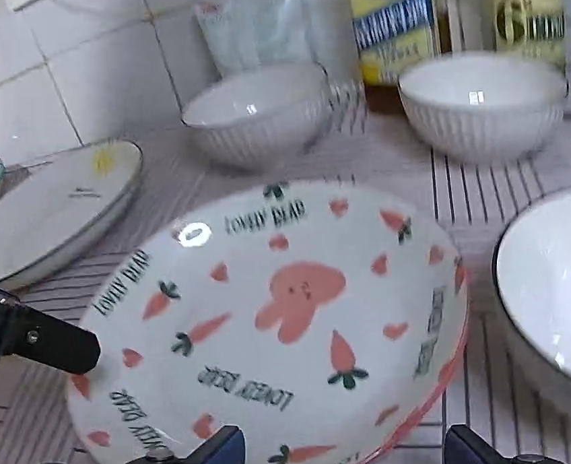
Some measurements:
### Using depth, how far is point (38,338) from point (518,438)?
about 7.5 inches

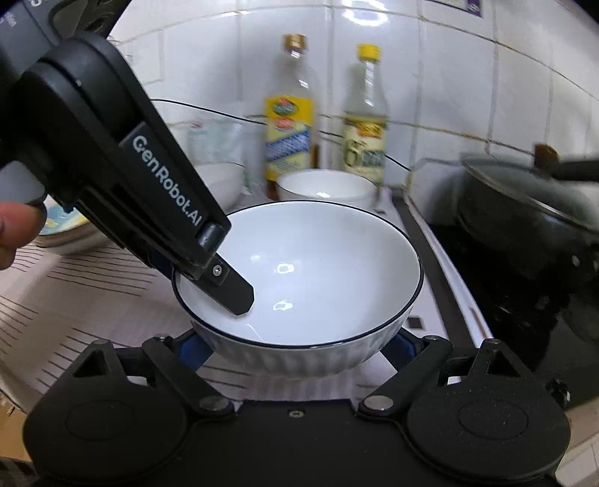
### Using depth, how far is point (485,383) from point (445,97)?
about 17.5 inches

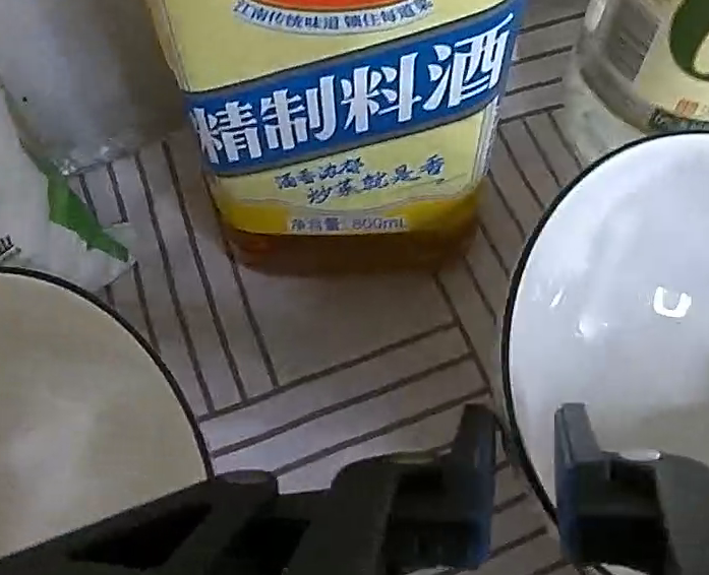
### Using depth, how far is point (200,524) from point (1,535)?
about 5.5 inches

